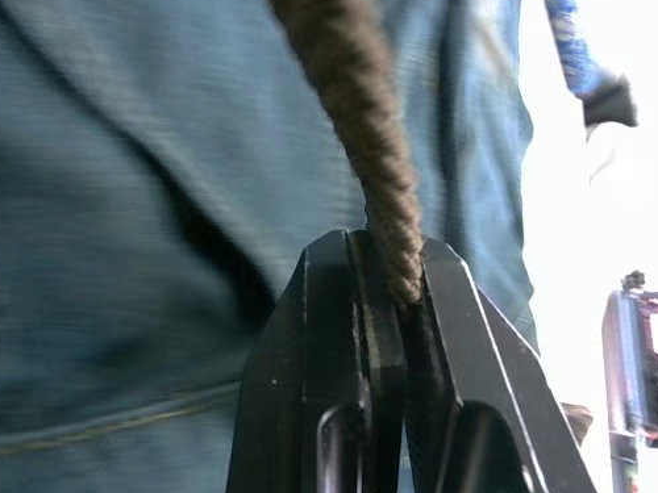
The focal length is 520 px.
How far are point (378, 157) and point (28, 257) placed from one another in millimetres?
65

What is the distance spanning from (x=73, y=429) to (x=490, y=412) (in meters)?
0.07

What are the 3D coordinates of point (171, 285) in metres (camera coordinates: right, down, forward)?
(-0.032, 0.008, 0.105)

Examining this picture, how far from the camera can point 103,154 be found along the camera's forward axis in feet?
0.32

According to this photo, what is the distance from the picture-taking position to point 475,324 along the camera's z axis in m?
0.07

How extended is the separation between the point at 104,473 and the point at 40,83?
70 mm

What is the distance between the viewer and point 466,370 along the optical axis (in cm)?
6.1

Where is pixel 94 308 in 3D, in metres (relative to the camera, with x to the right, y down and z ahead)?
(-0.043, 0.011, 0.094)

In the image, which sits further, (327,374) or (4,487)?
(4,487)

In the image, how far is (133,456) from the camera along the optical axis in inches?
3.84

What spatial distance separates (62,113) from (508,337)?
0.271ft

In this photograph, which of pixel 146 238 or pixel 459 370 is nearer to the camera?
pixel 459 370

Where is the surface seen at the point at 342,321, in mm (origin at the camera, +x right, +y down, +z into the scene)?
(2, 9, 67)

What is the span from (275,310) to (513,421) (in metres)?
0.03

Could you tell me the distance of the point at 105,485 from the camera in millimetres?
94

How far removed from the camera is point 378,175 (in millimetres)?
60

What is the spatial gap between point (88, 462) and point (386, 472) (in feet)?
0.19

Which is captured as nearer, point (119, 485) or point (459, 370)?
point (459, 370)

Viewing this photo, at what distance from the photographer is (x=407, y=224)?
0.07 m

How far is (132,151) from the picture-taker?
100 mm

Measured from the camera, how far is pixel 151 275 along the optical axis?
0.10 m
